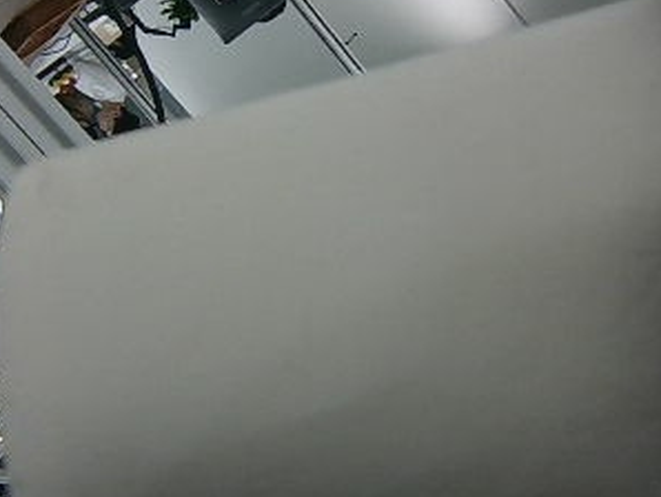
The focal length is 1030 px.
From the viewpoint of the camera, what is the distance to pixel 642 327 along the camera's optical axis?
0.331 feet

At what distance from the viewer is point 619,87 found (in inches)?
3.99

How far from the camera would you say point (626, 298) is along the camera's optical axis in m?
0.100

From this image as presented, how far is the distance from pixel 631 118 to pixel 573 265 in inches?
0.61

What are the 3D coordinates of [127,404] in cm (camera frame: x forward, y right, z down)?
(11.3, -2.2, 1.7)

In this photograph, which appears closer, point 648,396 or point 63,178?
point 648,396

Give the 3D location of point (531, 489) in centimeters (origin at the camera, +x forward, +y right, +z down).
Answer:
(10.6, 2.1, 2.5)

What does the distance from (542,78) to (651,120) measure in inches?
0.49

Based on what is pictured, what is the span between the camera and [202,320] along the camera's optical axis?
0.361 feet

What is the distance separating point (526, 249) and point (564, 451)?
0.021 meters

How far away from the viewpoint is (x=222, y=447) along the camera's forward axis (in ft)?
0.361

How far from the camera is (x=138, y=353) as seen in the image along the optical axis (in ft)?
0.368

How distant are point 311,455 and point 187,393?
0.58 inches

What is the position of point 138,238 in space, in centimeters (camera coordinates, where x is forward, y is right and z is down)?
(11.6, -2.1, -0.1)

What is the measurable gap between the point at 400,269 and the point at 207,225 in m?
0.023

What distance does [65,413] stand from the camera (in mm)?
116

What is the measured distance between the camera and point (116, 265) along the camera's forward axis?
115mm

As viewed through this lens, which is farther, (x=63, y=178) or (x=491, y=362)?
(x=63, y=178)

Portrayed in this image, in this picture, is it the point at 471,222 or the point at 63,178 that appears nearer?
the point at 471,222

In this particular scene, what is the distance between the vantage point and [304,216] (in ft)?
0.358
